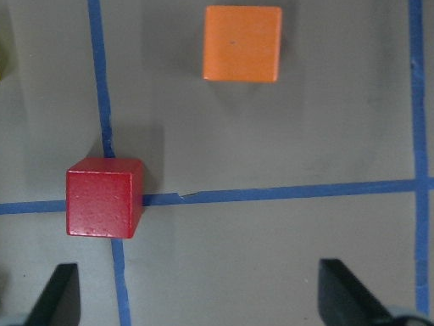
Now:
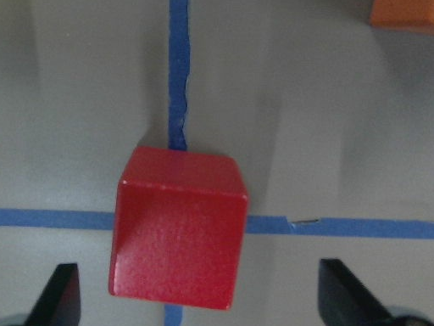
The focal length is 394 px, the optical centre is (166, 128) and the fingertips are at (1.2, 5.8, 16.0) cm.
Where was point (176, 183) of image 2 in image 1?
[96, 170]
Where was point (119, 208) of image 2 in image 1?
[68, 185]
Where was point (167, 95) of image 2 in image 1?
[100, 126]
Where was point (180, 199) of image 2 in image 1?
[98, 178]
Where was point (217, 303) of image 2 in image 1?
[126, 234]
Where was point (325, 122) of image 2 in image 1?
[190, 135]
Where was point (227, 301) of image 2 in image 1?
[132, 233]
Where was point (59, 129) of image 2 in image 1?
[41, 152]
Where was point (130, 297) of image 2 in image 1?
[79, 234]
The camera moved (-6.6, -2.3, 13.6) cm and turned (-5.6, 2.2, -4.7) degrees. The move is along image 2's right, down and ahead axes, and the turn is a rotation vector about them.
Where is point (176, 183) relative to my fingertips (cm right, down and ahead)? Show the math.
Same point in image 1: (96, 170)
Lens distortion: small
Corrected for the turn = (96, 170) rotated by (5.6, -2.2, 4.7) degrees = (79, 125)
Disparity in x = 79 − 176 = -97 px
Pixels from centre = 79 − 166 = -87 px
Depth = (focal length × move right − pixels from centre × move ahead) / disparity = (394 × (-6.6) − (-87) × 13.6) / (-97) = (-2600.4 − (-1183.2)) / (-97) = -1417.2 / (-97) = 14.6 cm
Right of the camera = (x − centre x) × depth / focal length = (176 − 166) × 14.6 / 394 = 0.4 cm
Down from the camera = (y − centre y) × depth / focal length = (183 − 128) × 14.6 / 394 = 2.0 cm
Offset = (right, down, depth) − fingertips = (0.4, 2.0, 14.6) − (1.2, 5.8, 16.0) = (-0.8, -3.8, -1.4) cm
Would closing now pinch that exact spot? no
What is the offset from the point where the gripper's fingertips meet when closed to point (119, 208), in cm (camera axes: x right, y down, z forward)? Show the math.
Same point in image 1: (68, 185)
Lens distortion: small
Corrected for the turn = (68, 185) rotated by (5.6, -2.2, 4.7) degrees = (50, 138)
Disparity in y = 138 − 208 = -70 px
Pixels from centre = 138 − 128 = 10 px
Depth = (focal length × move down − pixels from centre × move ahead) / disparity = (394 × (-2.3) − 10 × 13.6) / (-70) = (-906.2 − 136) / (-70) = -1042.2 / (-70) = 14.9 cm
Right of the camera = (x − centre x) × depth / focal length = (119 − 166) × 14.9 / 394 = -1.8 cm
Down from the camera = (y − centre y) × depth / focal length = (208 − 128) × 14.9 / 394 = 3.0 cm
Offset = (right, down, depth) − fingertips = (-1.8, 3.0, 14.9) − (1.2, 5.8, 16.0) = (-3.0, -2.8, -1.1) cm
Would closing now pinch that exact spot? no
